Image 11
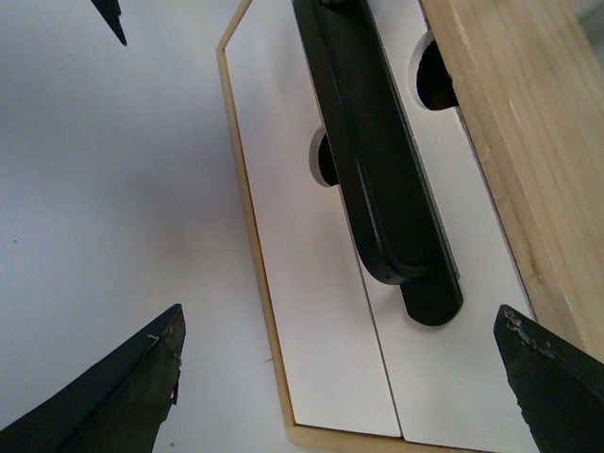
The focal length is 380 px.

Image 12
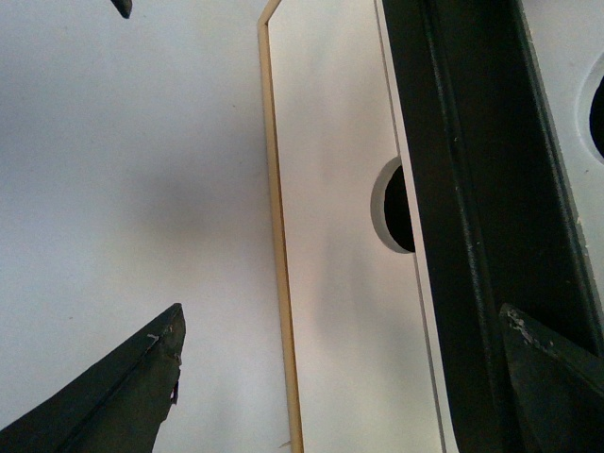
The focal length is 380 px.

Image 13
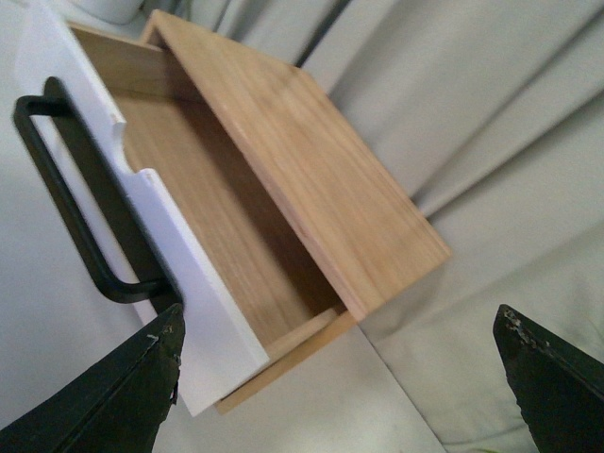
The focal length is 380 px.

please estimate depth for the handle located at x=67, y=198 8.9 in
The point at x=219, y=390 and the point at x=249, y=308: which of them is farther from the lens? the point at x=249, y=308
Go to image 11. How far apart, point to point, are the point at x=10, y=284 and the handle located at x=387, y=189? 8.5 in
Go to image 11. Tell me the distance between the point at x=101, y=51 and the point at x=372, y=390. 12.4 in
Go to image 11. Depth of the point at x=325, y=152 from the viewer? 9.1 in
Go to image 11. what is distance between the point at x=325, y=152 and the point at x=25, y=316 7.8 in
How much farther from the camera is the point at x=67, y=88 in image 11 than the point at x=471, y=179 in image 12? 6.9 in
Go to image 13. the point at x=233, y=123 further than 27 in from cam nope
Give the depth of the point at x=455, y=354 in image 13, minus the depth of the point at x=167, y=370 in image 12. 17.0 in
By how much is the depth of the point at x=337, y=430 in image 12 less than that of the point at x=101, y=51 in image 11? 4.4 in
